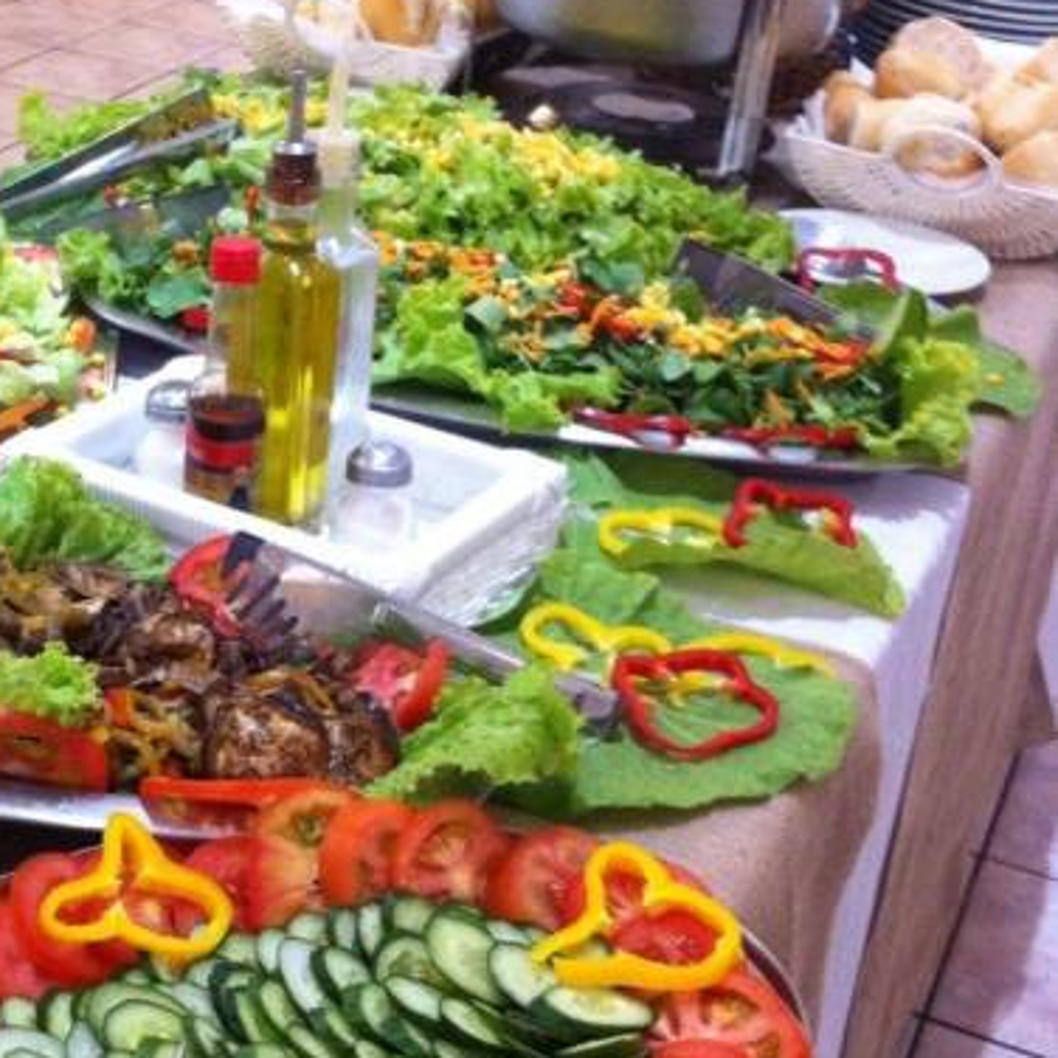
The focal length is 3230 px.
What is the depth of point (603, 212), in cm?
250.2
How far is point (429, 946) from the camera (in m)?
1.57
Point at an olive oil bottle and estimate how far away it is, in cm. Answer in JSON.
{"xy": [296, 333], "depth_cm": 192.7}
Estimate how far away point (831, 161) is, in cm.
270.4
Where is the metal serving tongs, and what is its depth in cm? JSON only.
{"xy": [423, 620], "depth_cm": 184.9}
